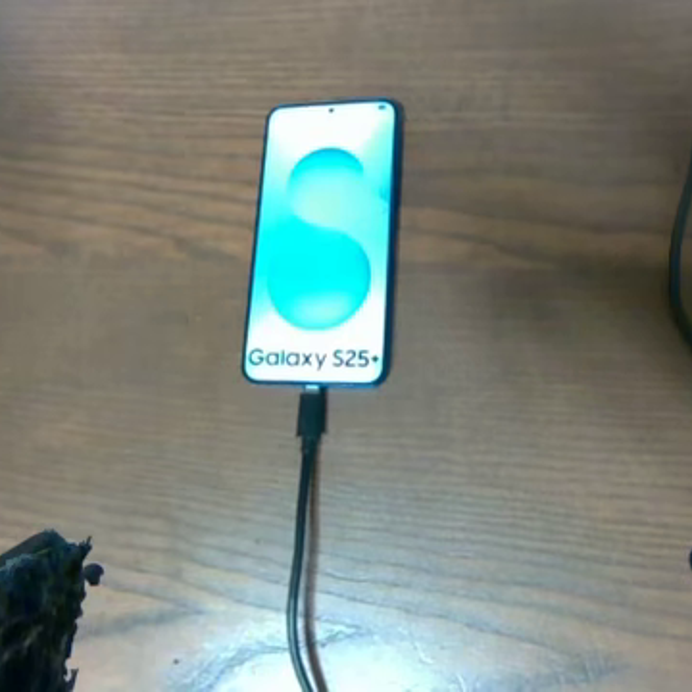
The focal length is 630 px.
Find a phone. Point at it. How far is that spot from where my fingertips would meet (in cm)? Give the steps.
Where the fingertips would meet: at (363, 572), depth ~ 9.5 cm
Phone: at (318, 343), depth ~ 31.8 cm
Forward = object depth - fingertip depth = 31.8 - 9.5 = 22.3 cm
Right of the fingertips ~ -2.4 cm
Down from the fingertips ~ -3.5 cm
Total distance = sqrt(forward**2 + right**2 + down**2) = sqrt(22.3**2 + (-2.4)**2 + (-3.5)**2) = 22.7 cm
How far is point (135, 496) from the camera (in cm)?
32.4
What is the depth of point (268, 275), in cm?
33.1
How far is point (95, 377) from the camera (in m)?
0.34
